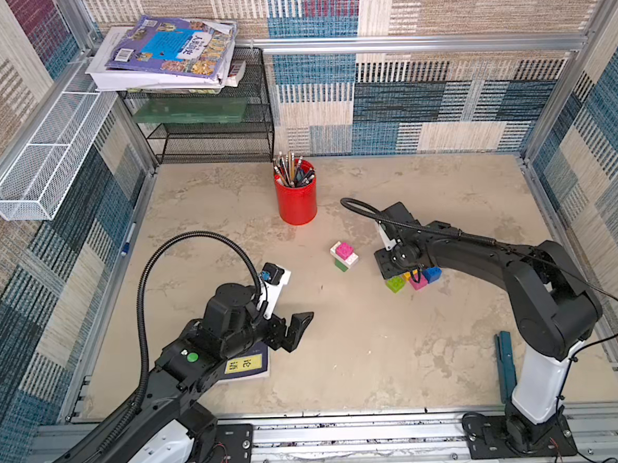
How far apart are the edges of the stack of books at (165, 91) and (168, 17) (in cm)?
20.0
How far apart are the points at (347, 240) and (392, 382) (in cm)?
36.3
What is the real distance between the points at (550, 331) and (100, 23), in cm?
107.7
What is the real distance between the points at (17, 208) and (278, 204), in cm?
55.6
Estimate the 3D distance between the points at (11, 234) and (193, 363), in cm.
44.3
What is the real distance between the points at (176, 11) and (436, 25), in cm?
60.6
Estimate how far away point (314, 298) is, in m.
0.96
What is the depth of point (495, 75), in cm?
106.4
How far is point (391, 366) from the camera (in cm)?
84.6
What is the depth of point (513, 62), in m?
1.03
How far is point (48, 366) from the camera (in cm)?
81.0
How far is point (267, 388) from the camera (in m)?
0.82
